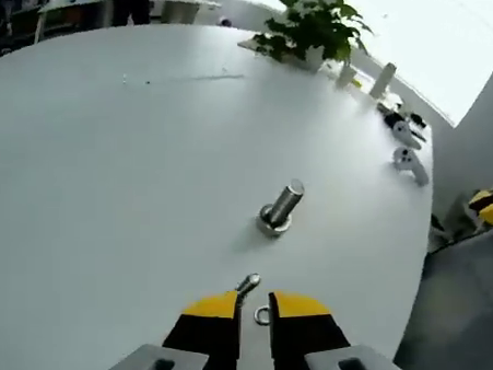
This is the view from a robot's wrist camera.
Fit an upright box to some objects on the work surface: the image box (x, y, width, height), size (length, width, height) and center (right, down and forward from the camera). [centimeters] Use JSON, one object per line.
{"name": "metal bolt", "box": [257, 180, 48, 56], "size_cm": [3.8, 2.6, 6.7], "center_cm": [3.6, 2.8, 23.7]}

